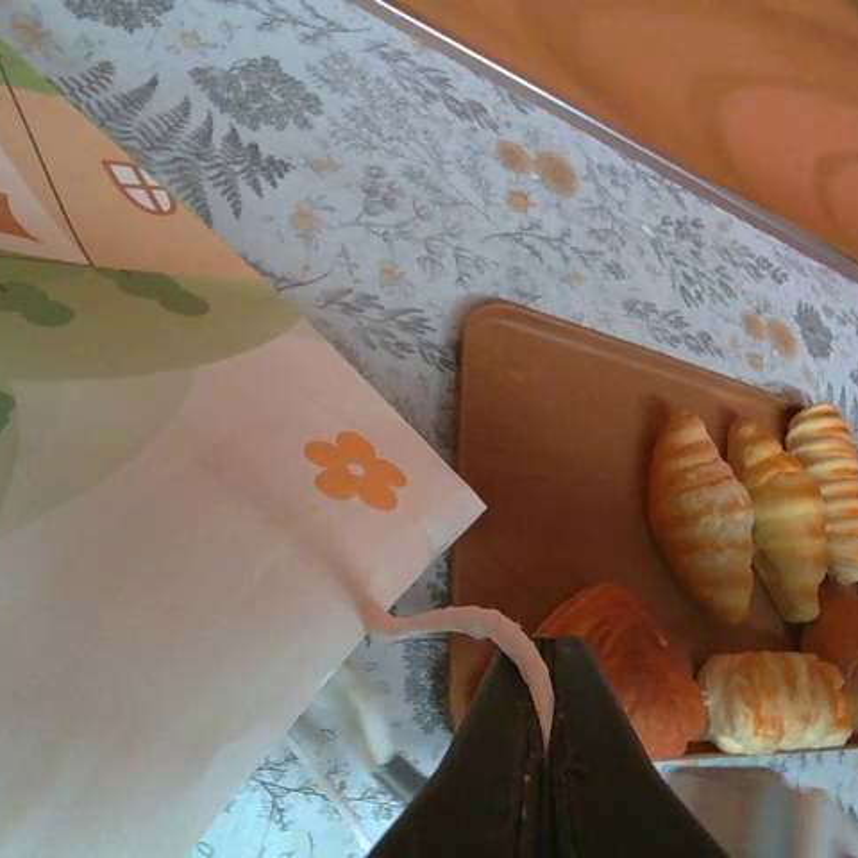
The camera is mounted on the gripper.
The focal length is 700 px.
- My fingers vs the brown board at (x=546, y=412): how far apart, left to right? (in centimetres) Number only. Positive means left.
= -0.6
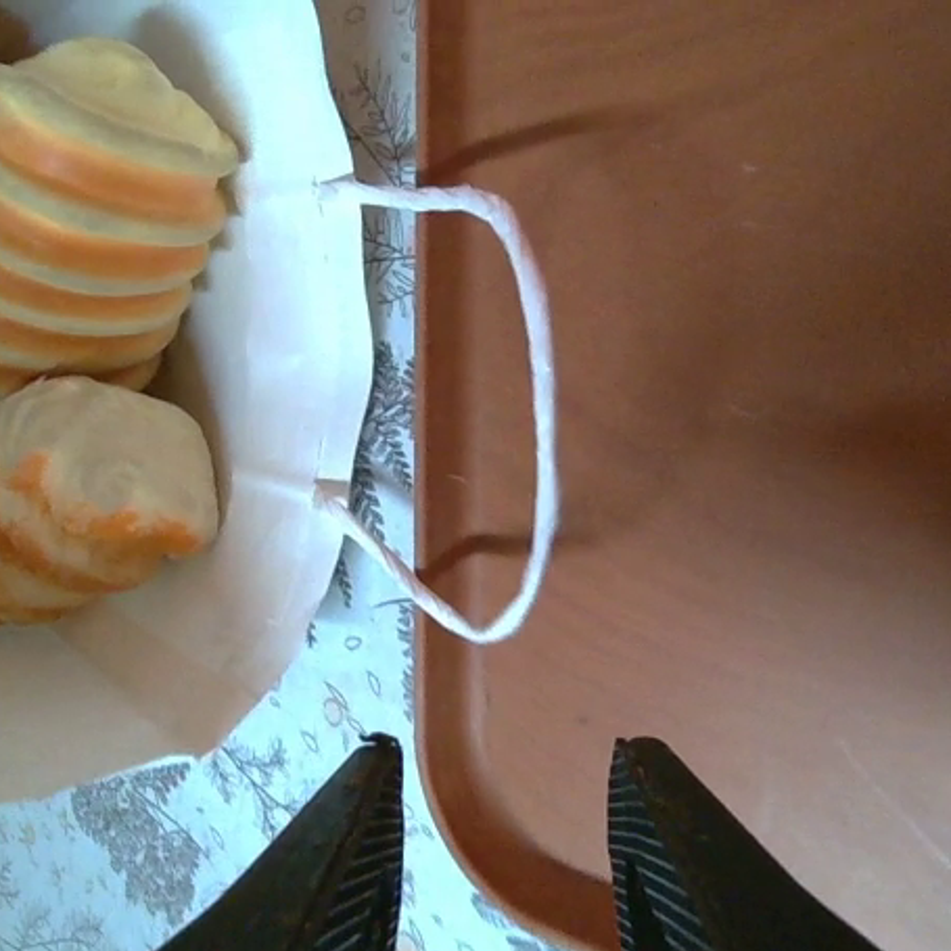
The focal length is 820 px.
- My fingers vs the swirled bun: how far apart, left to right? (in centimetres) Number only. Count left as positive.
= 11.2
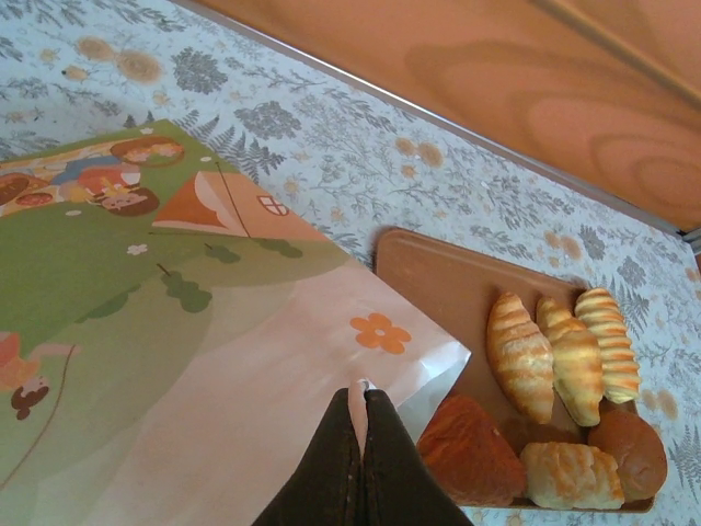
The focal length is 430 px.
- My fingers vs the brown board at (x=438, y=274): how far apart, left to right? (in centimetres) Number only. Count left as positive.
= -9.5
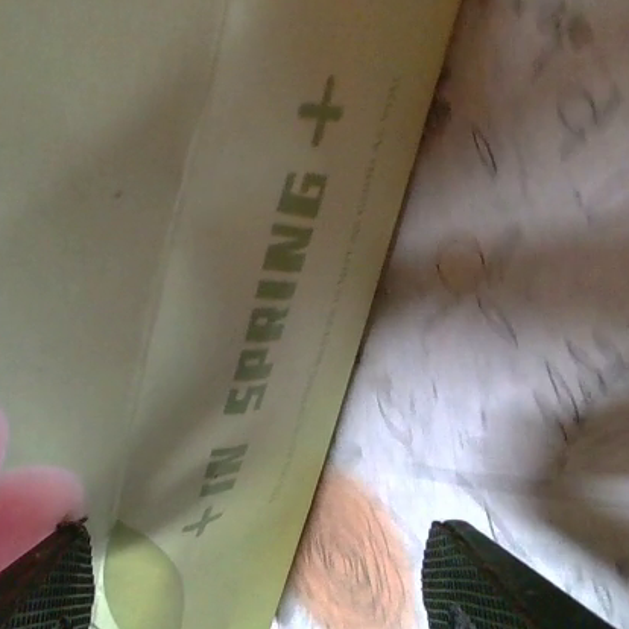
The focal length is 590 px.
- My fingers vs the bag at (x=214, y=441): how far apart, left to right? (in centimetres) Number only. Positive means left.
= 0.8
